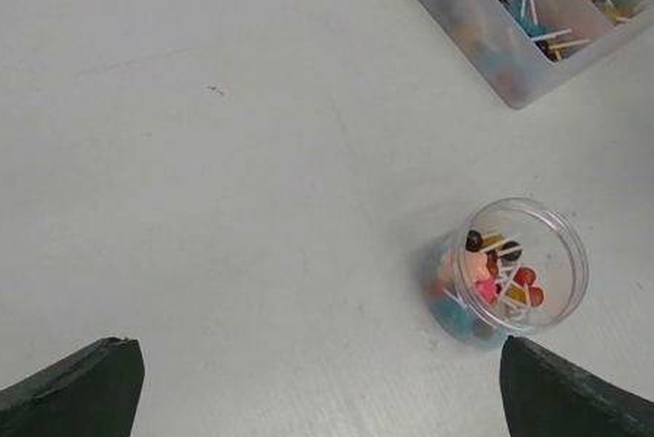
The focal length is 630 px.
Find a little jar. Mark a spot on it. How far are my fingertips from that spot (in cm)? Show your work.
Where the fingertips would meet: at (317, 353), depth ≈ 14.9 cm
Little jar: at (505, 272), depth ≈ 39.8 cm
Ahead = object depth − fingertip depth = 39.8 − 14.9 = 24.9 cm
Right of the fingertips ≈ 11.6 cm
Down from the fingertips ≈ -2.0 cm
Total distance = √(ahead² + right² + down²) = √(24.9² + 11.6² + (-2.0)²) = 27.5 cm
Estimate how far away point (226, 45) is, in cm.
45.4
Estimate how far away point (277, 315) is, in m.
0.397
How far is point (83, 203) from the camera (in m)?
0.395
